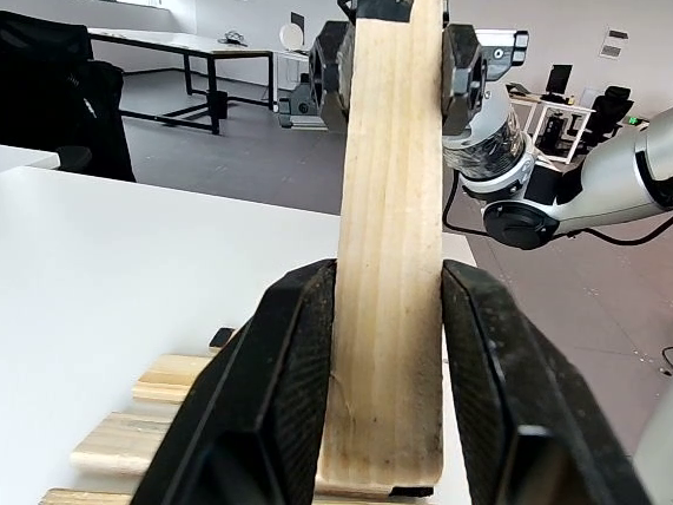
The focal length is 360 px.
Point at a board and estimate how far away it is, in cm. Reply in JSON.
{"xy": [383, 422], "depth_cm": 8.3}
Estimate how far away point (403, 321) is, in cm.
9.0
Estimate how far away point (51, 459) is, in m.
0.239
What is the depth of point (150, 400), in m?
0.277
